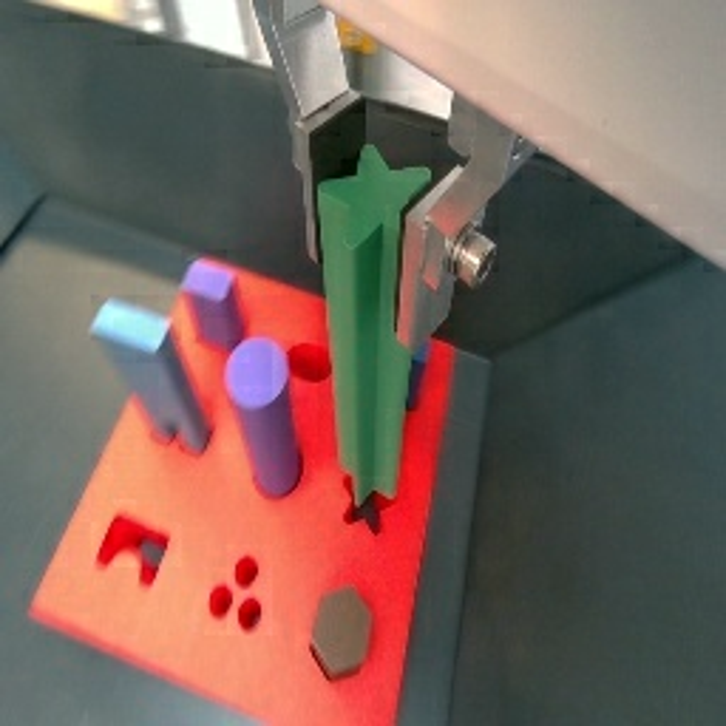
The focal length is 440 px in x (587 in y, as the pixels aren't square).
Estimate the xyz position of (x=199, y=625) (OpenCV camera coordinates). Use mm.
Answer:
(-96, 123, 273)

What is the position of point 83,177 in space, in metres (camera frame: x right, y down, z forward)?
(-0.274, -0.141, 0.444)

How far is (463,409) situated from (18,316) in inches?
16.62

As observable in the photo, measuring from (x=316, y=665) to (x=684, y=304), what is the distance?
0.302 meters

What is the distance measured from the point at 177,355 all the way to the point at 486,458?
251 mm

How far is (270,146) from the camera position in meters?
0.370

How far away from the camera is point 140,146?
404 mm

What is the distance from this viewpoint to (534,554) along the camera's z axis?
0.996ft

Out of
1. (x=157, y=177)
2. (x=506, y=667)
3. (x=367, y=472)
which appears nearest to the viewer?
(x=367, y=472)

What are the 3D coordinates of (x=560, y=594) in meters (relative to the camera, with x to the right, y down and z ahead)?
(0.131, 0.111, 0.279)

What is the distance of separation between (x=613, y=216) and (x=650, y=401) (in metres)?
0.100

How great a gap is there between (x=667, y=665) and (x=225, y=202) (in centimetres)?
41.0

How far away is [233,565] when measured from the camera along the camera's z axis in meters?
0.289

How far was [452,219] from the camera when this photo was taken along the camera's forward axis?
0.356ft

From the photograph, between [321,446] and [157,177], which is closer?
[321,446]

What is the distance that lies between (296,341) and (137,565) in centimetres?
16.4

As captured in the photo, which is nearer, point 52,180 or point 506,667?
point 506,667

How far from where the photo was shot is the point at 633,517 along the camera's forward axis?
0.876ft

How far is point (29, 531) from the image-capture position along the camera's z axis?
33.9cm

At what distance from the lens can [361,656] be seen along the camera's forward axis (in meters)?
0.224

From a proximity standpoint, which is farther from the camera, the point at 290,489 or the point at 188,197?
the point at 188,197

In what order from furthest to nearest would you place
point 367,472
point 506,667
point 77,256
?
point 77,256
point 506,667
point 367,472

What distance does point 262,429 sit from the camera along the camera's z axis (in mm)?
239
